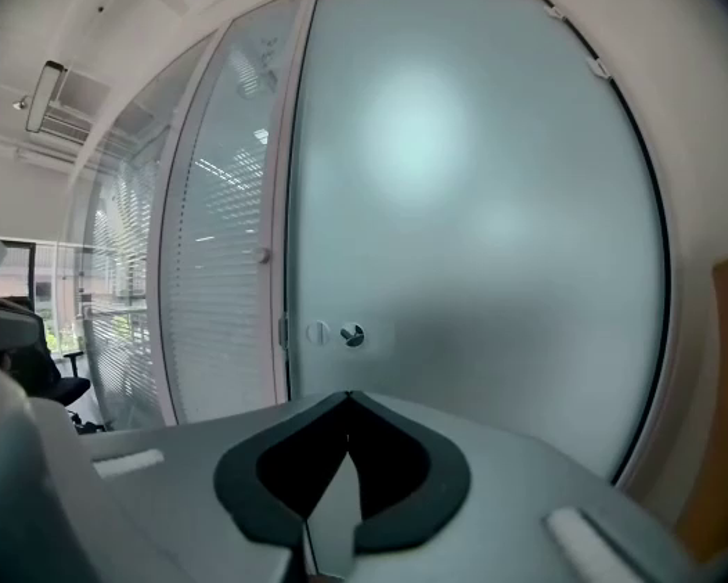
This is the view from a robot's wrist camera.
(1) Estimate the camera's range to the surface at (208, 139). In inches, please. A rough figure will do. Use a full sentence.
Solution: The camera sees the surface at (208, 139) at a depth of 16 in.
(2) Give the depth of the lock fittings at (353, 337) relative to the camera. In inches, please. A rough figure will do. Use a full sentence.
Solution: The lock fittings at (353, 337) sits 14 in from the camera.
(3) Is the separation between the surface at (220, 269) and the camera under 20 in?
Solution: Yes
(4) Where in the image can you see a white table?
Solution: I can't see the white table here.
